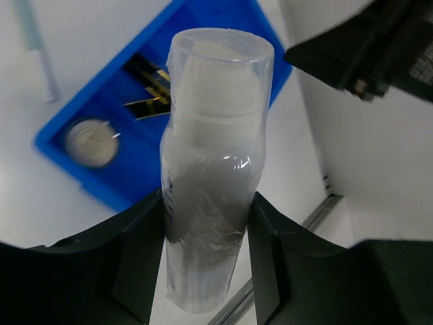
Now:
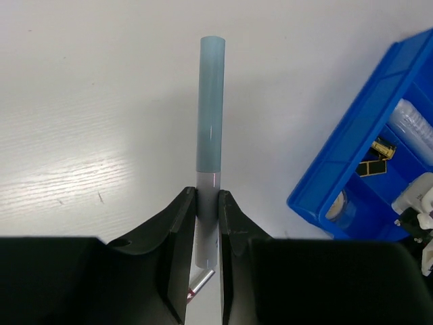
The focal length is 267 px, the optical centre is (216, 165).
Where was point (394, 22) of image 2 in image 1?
out of view
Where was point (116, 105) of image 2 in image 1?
out of view
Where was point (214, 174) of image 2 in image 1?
moved
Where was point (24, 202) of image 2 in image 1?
out of view
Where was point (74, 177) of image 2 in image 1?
out of view
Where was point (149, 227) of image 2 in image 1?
on the gripper
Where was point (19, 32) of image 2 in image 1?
out of view
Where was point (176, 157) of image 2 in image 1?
out of view
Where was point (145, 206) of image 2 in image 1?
out of view
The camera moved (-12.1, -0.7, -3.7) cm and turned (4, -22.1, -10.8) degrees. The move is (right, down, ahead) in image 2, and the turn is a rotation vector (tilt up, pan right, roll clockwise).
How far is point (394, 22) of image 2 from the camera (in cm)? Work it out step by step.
Same point in image 1: out of view, so can't triangulate
Depth by eye ≈ 44.2 cm
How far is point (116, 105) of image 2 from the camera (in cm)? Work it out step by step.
Same point in image 1: out of view, so can't triangulate
Depth by eye ≈ 33.2 cm
